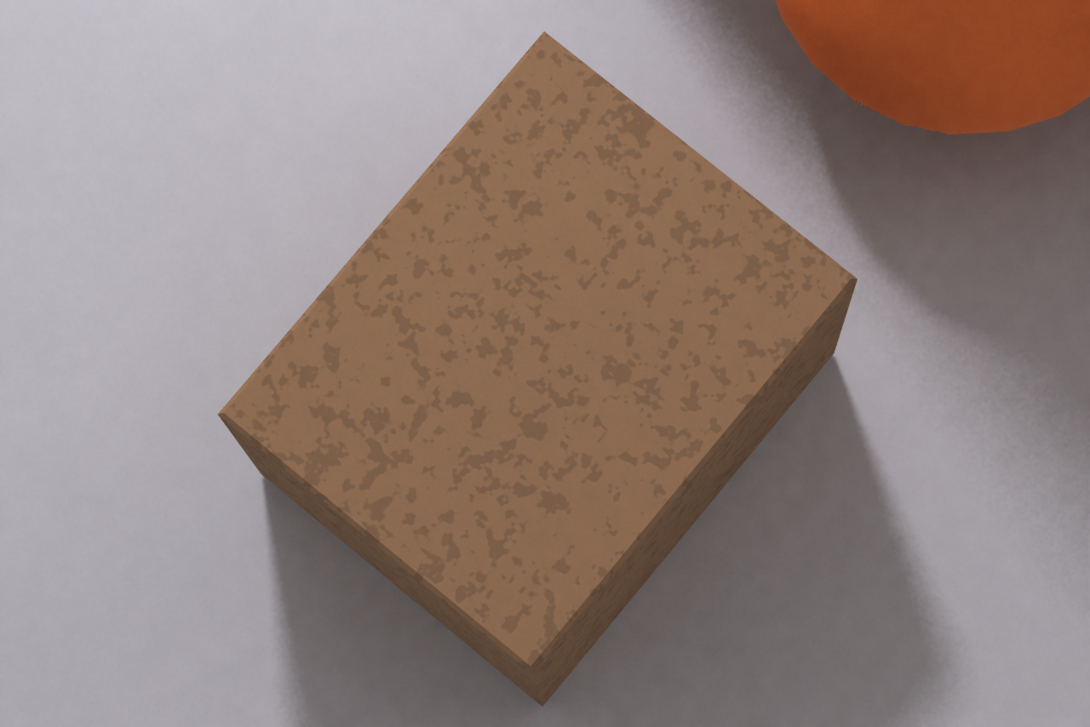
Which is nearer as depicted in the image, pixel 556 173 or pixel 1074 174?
pixel 556 173

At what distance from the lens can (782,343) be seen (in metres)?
0.55

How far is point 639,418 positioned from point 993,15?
94 mm

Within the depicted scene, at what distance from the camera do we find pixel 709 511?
0.62 meters

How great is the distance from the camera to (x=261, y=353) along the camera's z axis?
2.047ft

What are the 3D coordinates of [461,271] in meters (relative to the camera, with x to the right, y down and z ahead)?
(-0.014, -0.015, 0.556)

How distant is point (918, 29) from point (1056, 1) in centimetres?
2.4

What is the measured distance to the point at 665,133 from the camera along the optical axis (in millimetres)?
560

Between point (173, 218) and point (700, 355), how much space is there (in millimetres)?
126

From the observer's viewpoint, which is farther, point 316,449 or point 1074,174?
point 1074,174

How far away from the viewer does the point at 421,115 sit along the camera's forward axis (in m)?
0.63

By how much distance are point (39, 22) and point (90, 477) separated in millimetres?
89

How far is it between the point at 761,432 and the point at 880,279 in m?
0.04

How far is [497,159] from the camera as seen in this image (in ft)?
1.84

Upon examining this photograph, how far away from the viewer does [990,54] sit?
573 mm

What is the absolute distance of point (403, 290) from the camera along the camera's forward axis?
556 millimetres

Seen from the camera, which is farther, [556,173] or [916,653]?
[916,653]

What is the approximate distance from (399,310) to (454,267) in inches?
0.46

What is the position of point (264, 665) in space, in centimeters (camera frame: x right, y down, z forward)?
(-5.2, 5.6, 61.3)

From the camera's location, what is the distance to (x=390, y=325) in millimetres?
555

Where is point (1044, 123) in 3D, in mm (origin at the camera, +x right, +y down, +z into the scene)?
(95, -46, 628)
